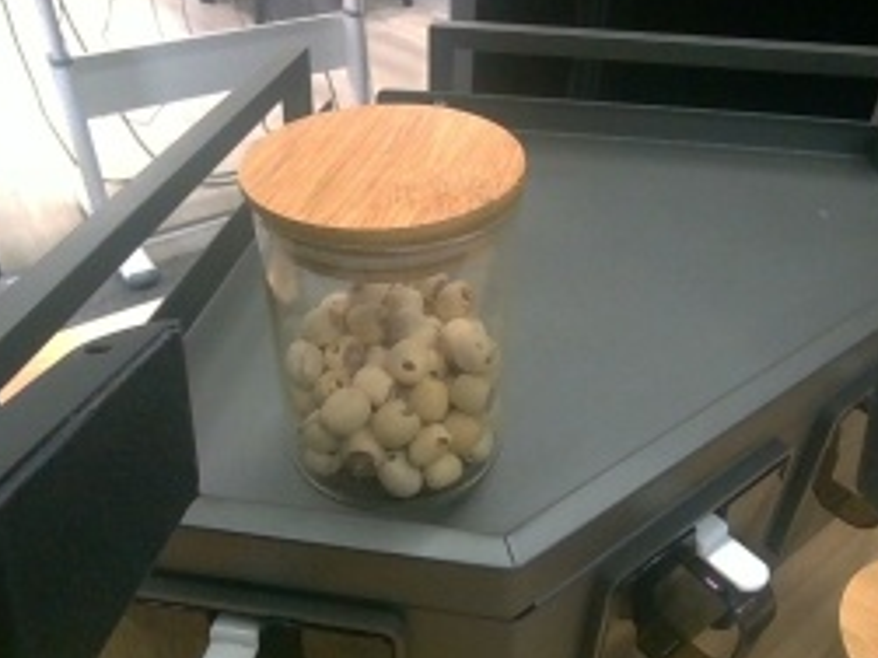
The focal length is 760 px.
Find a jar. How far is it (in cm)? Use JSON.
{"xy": [383, 187], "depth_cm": 16.0}
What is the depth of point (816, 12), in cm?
105.4
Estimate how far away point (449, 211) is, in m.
0.152
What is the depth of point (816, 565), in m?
0.320
